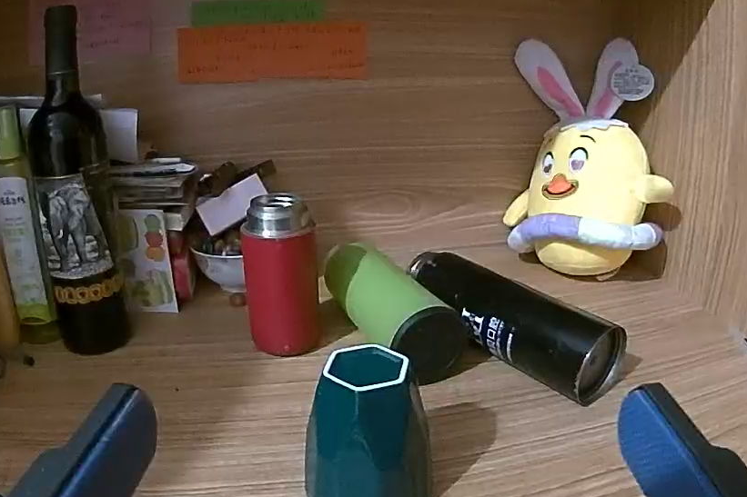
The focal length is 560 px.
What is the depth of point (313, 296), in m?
0.458
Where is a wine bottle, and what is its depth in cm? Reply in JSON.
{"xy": [67, 133], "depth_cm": 38.7}
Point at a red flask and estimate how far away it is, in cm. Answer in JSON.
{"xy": [279, 243], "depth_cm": 42.4}
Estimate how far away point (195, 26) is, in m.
0.553
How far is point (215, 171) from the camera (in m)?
0.575
